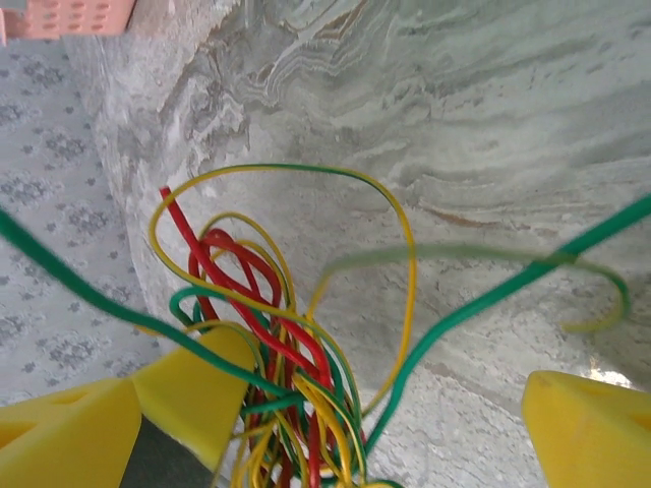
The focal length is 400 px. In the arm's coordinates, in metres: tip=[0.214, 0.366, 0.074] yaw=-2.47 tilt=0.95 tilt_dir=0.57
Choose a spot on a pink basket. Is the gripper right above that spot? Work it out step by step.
Pink basket: at (48, 19)
Going straight down, the gripper lands at: (467, 322)
Gap right in the picture ≈ -0.296 m
Gap up in the picture ≈ 0.119 m
Picture right, in the arm's axes = (cos(yaw), sin(yaw)) = (cos(-2.47), sin(-2.47)) = (-0.783, -0.622)
Picture up, in the arm's axes = (-sin(yaw), cos(yaw)) = (0.622, -0.783)
Move = gap right * picture right + gap up * picture up = -0.296 * (-0.783, -0.622) + 0.119 * (0.622, -0.783) = (0.306, 0.091) m
Goal = tip + move = (0.214, 0.366) + (0.306, 0.091) = (0.520, 0.457) m
Length of the move = sqrt(0.306^2 + 0.091^2) = 0.319 m
Lined up (within 0.02 m)? 0.319 >= 0.02, so no
